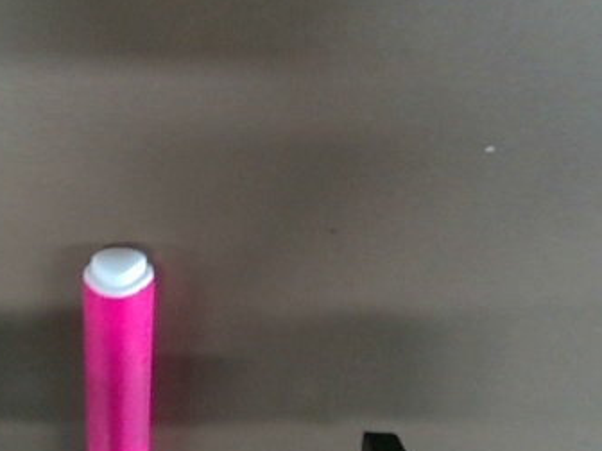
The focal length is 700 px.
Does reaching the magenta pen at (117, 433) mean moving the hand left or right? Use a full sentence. The magenta pen at (117, 433) lies to the gripper's left.
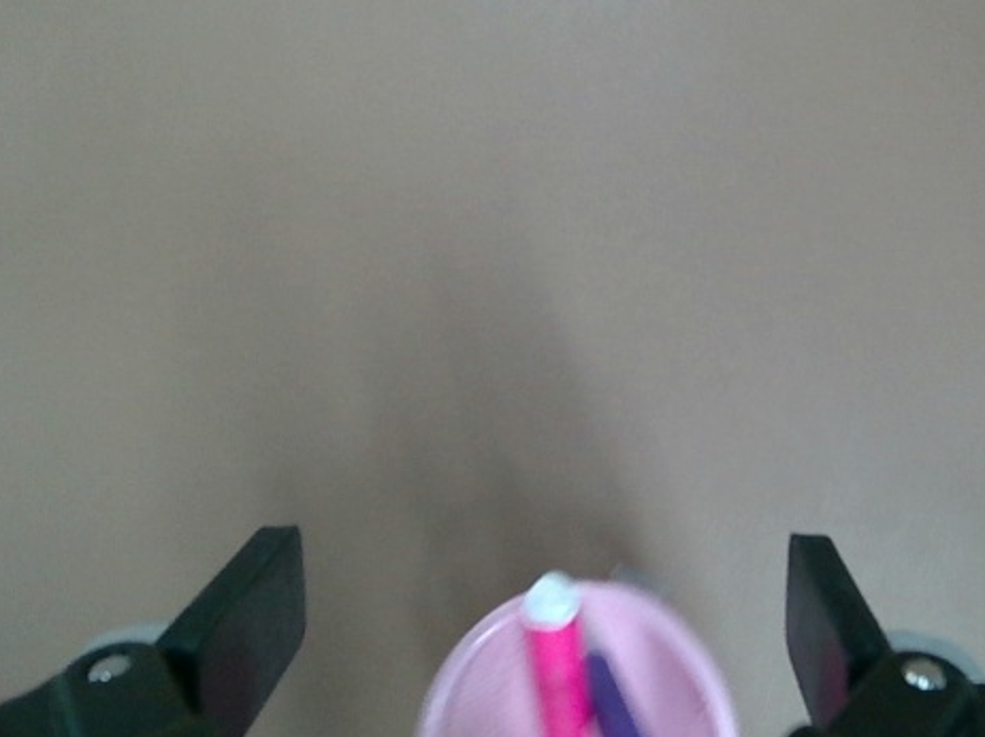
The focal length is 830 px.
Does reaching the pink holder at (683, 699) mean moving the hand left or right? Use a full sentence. The pink holder at (683, 699) lies to the gripper's right.
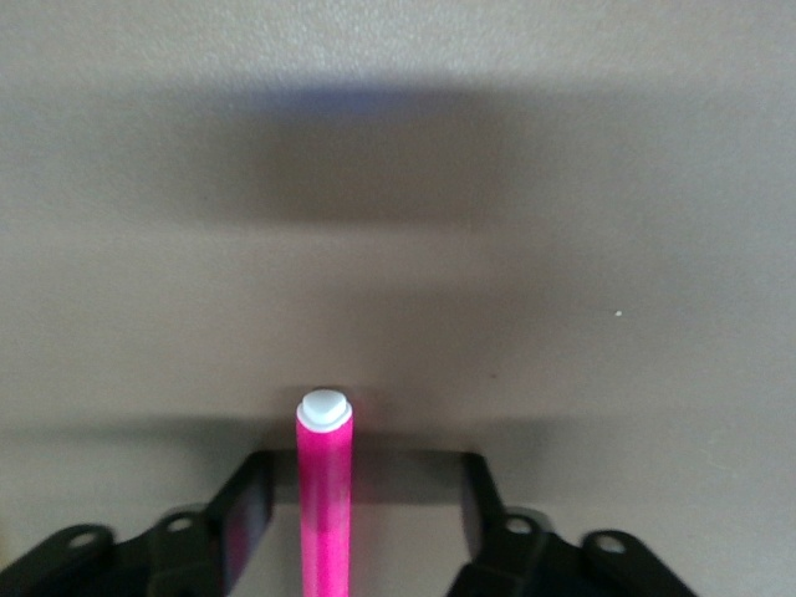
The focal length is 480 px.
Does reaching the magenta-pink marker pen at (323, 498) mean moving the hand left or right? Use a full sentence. The magenta-pink marker pen at (323, 498) lies to the gripper's left.
